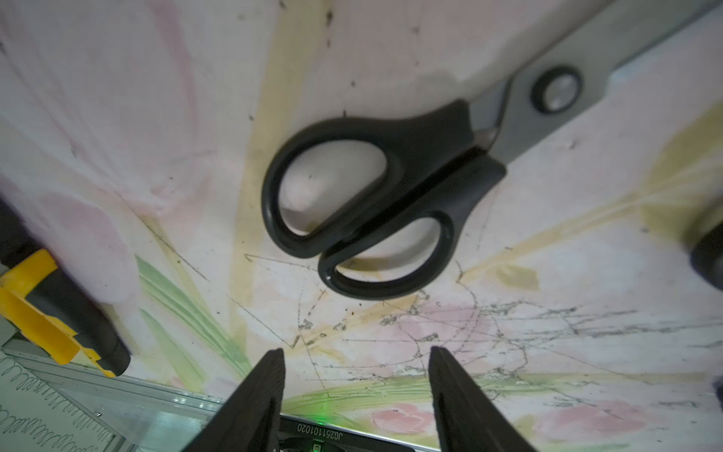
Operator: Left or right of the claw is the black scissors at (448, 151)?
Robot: Right.
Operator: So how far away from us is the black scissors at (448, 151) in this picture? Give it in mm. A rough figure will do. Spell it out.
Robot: Sixty-nine millimetres.
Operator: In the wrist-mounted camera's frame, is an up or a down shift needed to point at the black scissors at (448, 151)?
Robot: Up.
